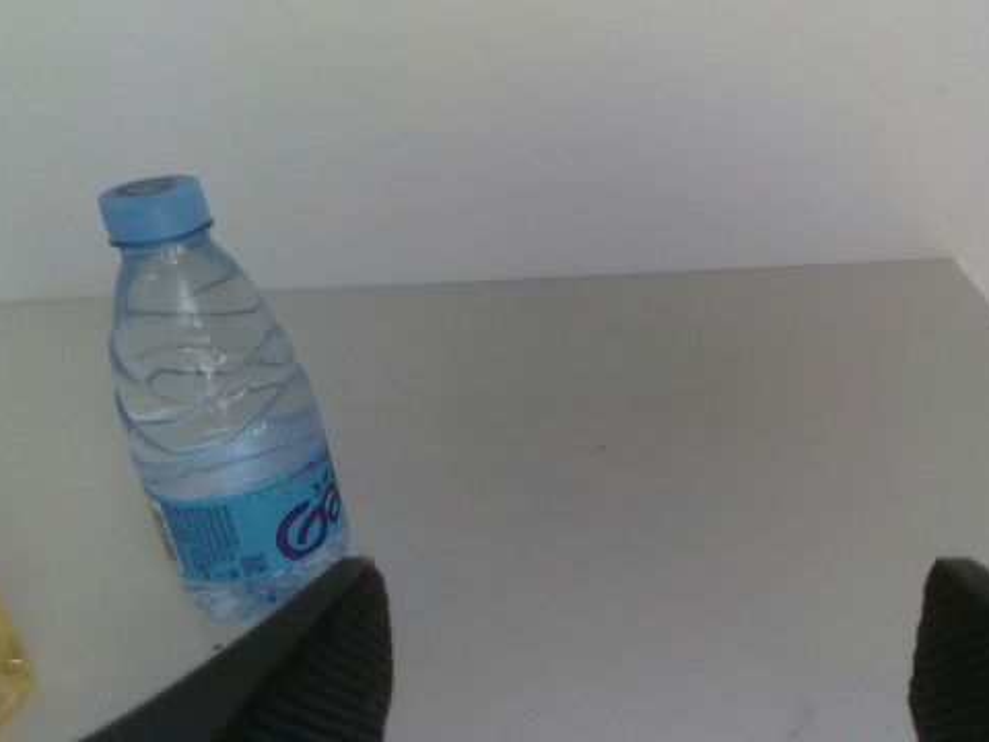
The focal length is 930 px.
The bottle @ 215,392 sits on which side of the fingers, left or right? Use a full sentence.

In this image, the bottle @ 215,392 sits on the gripper's left.

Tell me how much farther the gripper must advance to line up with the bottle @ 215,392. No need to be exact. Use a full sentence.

In the gripper's forward direction, the gap from the tips to the bottle @ 215,392 measures 19 cm.

